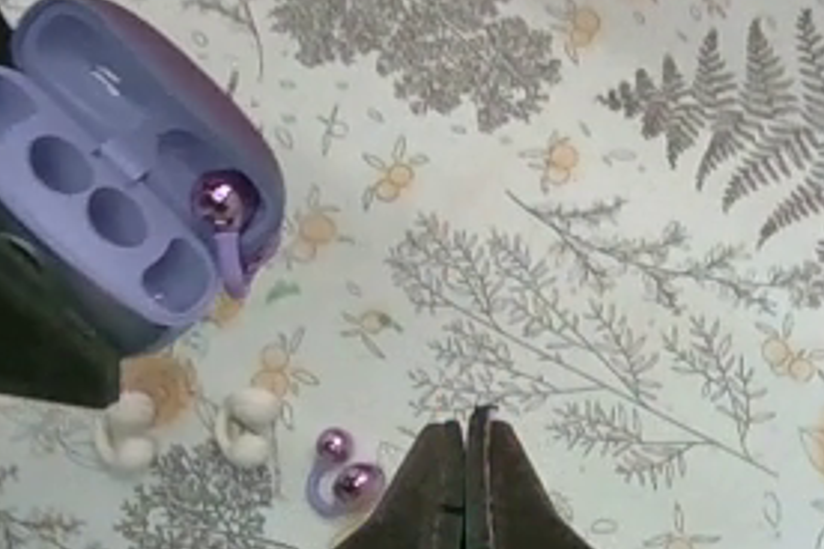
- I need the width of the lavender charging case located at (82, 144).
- About 5.5 centimetres across.
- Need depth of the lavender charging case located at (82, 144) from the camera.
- Approximately 22.6 centimetres.
